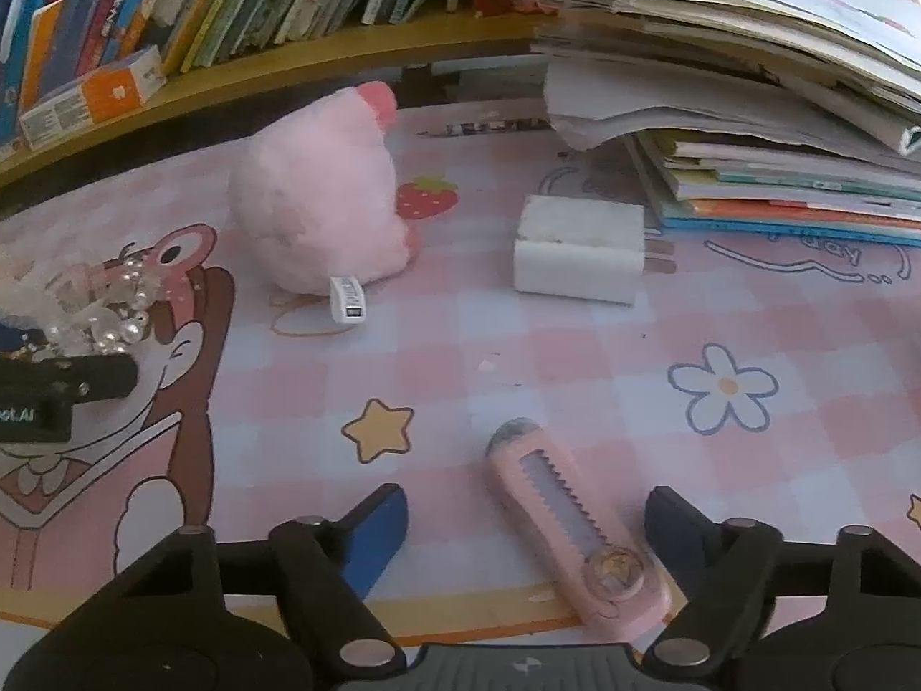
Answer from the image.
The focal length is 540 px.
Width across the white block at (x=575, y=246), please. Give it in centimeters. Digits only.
5.0
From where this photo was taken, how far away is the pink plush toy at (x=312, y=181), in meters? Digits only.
0.174
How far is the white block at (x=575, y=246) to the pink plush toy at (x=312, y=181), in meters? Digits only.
0.102
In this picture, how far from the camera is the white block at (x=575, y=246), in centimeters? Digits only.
20.2
